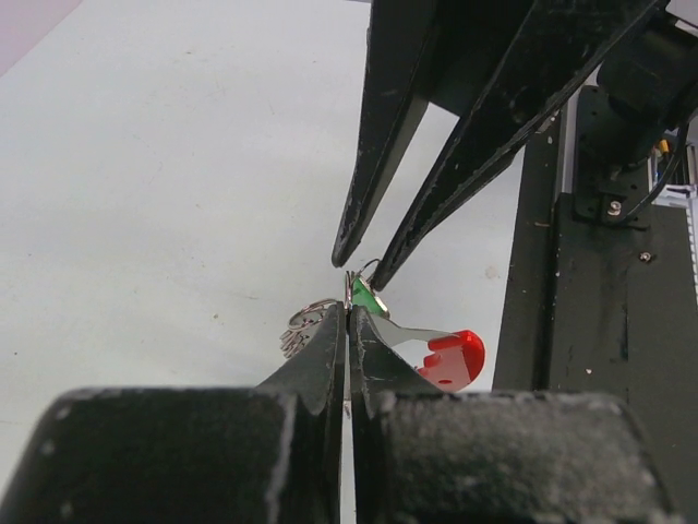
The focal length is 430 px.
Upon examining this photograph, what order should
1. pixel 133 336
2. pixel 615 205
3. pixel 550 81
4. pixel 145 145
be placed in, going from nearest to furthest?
pixel 550 81
pixel 133 336
pixel 615 205
pixel 145 145

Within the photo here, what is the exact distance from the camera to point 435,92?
141mm

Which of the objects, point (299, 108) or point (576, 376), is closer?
point (576, 376)

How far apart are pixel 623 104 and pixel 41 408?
57.9cm

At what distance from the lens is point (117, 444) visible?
32 mm

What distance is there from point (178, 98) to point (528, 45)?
0.536 m

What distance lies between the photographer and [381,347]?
10.3 cm

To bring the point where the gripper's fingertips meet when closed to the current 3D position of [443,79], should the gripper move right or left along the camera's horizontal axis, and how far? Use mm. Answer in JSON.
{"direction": "right", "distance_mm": 31}

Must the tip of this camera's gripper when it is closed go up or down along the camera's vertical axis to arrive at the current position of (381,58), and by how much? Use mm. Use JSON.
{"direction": "up", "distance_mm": 77}

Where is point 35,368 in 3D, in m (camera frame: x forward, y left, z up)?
(0.374, 0.281, -0.091)

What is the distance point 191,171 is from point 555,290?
39.8 cm

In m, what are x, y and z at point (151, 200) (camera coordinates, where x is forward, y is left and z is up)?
(0.461, 0.220, 0.071)

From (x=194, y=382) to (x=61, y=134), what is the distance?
1.248 ft

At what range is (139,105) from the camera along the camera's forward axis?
0.540 m

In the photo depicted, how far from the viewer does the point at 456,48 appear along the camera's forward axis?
12.9 centimetres

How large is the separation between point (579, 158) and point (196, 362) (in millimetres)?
429

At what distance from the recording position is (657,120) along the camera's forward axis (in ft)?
1.234

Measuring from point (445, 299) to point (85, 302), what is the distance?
34.0 cm

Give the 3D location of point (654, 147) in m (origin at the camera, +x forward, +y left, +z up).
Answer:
(0.457, -0.328, 0.127)

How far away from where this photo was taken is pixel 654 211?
41.3 cm

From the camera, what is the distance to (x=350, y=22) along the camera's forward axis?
1.986 feet

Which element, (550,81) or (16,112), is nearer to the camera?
(550,81)

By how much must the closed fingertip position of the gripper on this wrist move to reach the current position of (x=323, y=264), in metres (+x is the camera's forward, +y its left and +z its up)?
(0.260, 0.026, 0.018)

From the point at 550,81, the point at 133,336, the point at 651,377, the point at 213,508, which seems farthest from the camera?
the point at 133,336

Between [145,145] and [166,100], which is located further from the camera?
[166,100]

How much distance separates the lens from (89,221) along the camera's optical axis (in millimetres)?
453

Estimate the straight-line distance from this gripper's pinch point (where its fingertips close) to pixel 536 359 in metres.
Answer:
0.267
